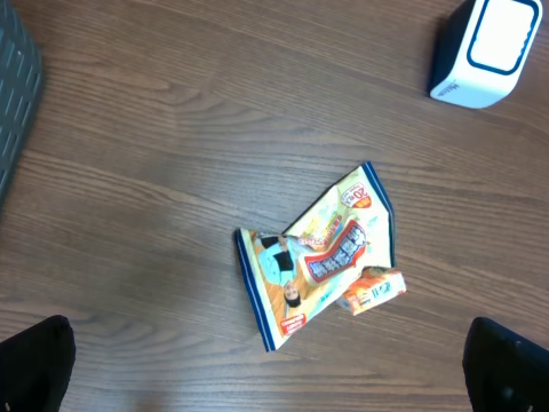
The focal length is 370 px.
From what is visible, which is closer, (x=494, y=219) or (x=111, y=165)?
(x=111, y=165)

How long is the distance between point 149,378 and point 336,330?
9.21 inches

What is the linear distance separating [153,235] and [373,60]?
0.36 m

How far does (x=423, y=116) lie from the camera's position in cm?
50.9

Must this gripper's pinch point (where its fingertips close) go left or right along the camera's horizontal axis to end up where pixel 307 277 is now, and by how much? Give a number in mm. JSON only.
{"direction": "right", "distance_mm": 39}

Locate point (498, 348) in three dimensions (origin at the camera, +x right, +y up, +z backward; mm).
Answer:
(47, -30, -79)

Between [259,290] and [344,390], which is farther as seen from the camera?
[344,390]

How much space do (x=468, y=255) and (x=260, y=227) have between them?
29.2cm

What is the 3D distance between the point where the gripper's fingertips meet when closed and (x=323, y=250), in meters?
0.35

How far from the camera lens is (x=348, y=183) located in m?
0.47

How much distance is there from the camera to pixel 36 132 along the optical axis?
0.41m

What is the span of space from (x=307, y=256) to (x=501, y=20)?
14.27 inches

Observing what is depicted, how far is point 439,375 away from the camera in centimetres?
49.9

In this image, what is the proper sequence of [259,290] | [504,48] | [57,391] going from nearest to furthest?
[57,391] → [259,290] → [504,48]

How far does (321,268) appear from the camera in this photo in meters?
0.42

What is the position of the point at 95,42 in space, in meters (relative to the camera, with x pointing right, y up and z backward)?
(-0.211, 0.192, -0.429)

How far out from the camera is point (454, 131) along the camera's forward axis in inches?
20.37

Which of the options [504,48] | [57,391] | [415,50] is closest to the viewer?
[57,391]

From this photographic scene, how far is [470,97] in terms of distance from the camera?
0.49 metres

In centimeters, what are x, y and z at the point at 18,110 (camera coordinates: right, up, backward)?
(-26.2, 9.8, -36.9)

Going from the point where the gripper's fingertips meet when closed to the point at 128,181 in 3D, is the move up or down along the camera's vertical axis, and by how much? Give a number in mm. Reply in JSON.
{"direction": "up", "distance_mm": 63}

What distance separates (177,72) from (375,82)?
257 millimetres

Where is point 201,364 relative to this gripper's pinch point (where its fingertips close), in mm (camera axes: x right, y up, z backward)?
(-83, -155, -344)

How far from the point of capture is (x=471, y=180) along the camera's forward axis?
519 mm

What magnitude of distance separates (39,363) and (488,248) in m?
0.56

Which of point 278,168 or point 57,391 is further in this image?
point 278,168

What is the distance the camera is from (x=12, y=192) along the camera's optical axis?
1.328ft
